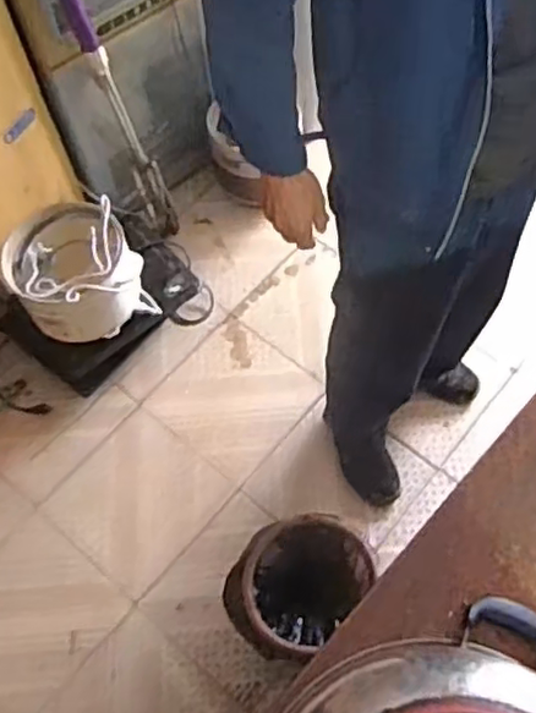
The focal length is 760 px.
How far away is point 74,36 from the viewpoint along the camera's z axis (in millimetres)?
1412

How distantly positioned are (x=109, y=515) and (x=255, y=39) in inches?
42.05

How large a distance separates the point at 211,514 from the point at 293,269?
622mm

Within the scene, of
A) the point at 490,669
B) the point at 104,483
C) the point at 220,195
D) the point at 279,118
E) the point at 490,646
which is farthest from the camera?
the point at 220,195

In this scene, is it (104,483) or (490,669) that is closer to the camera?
(490,669)

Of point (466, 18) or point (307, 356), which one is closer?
point (466, 18)

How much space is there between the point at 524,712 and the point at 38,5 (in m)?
1.32

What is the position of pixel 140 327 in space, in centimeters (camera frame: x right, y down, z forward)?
(-26.5, -6.3, 161.4)

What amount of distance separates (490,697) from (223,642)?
1002mm

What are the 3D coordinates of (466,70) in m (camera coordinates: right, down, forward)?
(0.200, -0.286, 0.741)

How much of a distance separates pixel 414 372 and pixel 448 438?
355mm

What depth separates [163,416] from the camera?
1.66 metres

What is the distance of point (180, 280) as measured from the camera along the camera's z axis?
5.455 feet

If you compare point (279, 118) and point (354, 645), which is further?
point (279, 118)

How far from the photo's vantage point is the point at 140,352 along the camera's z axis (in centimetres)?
170.6

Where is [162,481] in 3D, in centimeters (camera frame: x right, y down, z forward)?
(-21.7, 25.9, 160.5)

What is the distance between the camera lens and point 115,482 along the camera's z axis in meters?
1.61

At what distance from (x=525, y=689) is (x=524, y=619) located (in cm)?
12.2

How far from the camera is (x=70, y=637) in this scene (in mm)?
1467

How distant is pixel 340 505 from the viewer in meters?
1.54

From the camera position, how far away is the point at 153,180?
172.3cm

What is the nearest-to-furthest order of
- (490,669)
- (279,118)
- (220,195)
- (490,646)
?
(490,669), (490,646), (279,118), (220,195)

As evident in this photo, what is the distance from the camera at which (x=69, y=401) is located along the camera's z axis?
167.7cm
